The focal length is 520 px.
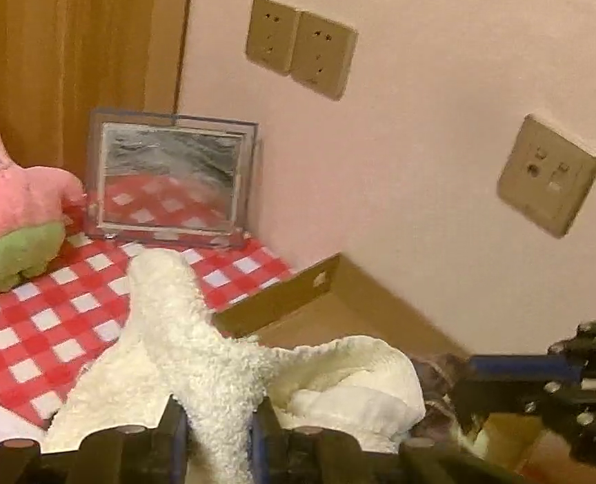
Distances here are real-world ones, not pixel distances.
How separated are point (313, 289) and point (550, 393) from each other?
46.5 centimetres

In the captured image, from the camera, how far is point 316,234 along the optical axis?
2.237 feet

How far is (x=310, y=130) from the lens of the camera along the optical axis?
63.5 cm

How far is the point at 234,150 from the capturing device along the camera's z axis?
664 mm

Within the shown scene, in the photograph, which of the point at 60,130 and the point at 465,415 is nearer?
the point at 465,415

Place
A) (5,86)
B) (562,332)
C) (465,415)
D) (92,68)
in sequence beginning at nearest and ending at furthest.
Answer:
(465,415) → (562,332) → (5,86) → (92,68)

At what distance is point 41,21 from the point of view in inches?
21.82

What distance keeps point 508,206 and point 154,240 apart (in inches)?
17.77

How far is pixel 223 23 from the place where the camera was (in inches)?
26.84

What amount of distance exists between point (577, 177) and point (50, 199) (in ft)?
1.867

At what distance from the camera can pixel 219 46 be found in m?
0.701

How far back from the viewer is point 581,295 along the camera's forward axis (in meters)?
0.449

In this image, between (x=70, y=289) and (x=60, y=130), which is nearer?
(x=70, y=289)

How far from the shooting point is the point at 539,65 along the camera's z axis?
1.368ft

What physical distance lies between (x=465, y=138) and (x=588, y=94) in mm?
140

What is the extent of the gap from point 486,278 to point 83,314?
450 millimetres

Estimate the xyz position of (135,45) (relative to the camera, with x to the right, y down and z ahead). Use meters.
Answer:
(-0.225, -0.288, 0.683)

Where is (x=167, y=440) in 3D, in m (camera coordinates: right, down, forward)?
(-0.027, 0.041, 0.100)

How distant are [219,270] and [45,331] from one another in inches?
9.50

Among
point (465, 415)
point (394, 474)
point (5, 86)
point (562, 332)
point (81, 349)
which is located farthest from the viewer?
point (5, 86)

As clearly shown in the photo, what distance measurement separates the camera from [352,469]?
8.3 cm

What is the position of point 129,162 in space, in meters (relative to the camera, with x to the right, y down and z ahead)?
(-0.215, -0.105, 0.637)

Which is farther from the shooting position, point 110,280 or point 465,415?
point 110,280
